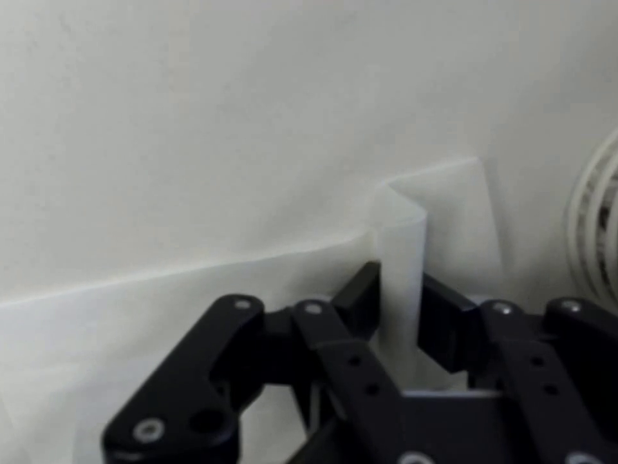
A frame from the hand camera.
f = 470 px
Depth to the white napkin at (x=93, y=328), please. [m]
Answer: 0.161 m
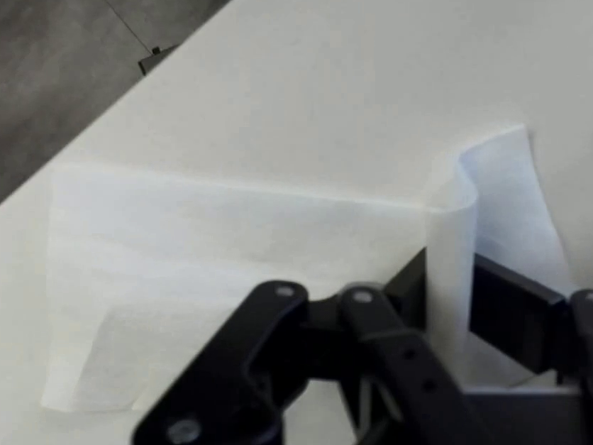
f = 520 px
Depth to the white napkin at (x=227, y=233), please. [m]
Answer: 0.180 m
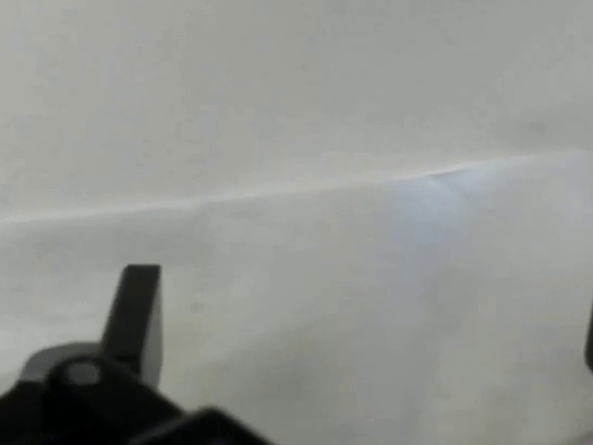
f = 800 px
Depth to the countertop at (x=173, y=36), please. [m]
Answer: 0.207 m
